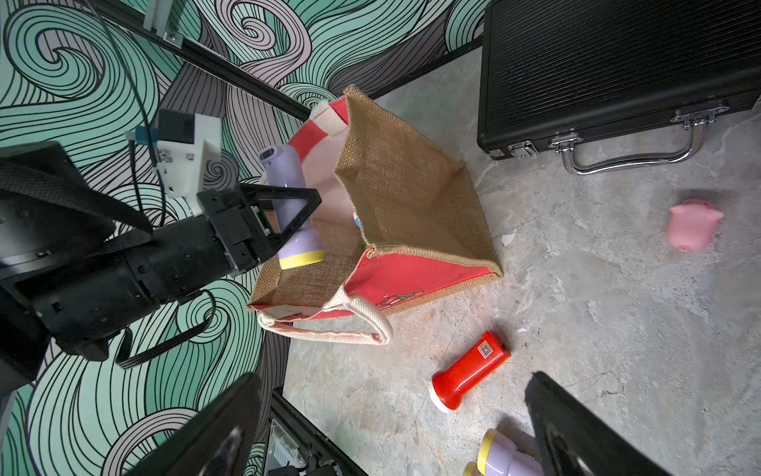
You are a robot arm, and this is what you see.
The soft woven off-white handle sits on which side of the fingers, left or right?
left
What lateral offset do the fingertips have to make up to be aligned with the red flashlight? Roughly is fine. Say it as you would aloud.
right: eighty-six millimetres
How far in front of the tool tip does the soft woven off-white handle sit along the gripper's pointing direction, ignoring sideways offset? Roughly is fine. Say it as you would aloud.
one hundred twenty-seven millimetres
